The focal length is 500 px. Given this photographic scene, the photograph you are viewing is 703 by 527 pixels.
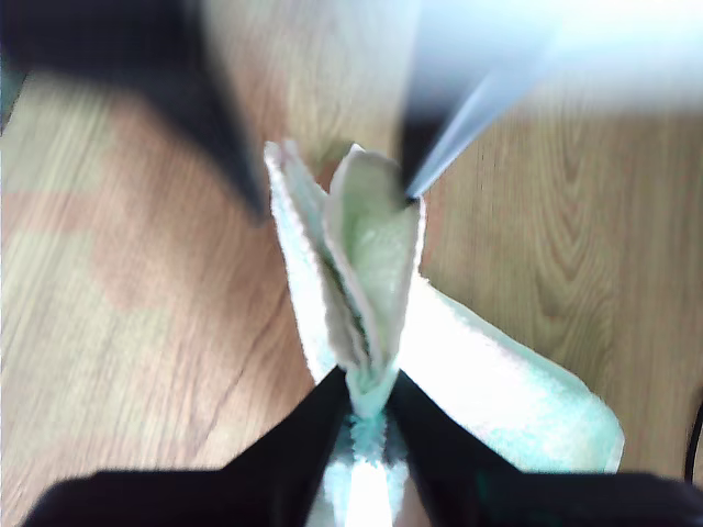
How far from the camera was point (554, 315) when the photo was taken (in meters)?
0.290

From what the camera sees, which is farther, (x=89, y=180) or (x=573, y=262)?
(x=573, y=262)

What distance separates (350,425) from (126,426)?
0.115 metres

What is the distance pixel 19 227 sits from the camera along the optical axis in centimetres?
17.3

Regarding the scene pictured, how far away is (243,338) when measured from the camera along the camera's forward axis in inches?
8.04

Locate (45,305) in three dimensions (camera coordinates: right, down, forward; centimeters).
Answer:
(-10.9, 1.4, 17.4)

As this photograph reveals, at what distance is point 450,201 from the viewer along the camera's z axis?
0.265 m

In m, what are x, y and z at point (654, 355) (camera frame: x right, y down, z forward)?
(0.194, 0.059, 0.329)

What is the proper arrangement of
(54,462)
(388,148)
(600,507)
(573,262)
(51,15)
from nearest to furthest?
1. (600,507)
2. (51,15)
3. (54,462)
4. (388,148)
5. (573,262)

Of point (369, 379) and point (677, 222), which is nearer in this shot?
point (369, 379)

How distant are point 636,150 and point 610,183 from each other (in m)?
0.043

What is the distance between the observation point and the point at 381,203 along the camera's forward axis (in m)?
0.149

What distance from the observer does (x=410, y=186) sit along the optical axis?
0.147m

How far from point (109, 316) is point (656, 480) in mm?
178

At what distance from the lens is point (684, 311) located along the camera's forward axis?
0.352 metres

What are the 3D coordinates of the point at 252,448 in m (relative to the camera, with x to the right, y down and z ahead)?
(-0.018, 0.031, 0.085)

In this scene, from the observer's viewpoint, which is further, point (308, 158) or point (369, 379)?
point (308, 158)

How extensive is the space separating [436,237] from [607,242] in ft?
0.447

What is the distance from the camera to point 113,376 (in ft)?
0.593

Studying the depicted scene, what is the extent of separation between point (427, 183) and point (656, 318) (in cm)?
26.7

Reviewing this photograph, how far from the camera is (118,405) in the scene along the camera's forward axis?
18.0 cm

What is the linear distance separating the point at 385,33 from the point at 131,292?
0.178 metres

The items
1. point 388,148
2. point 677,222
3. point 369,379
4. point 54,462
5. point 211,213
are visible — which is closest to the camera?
point 369,379
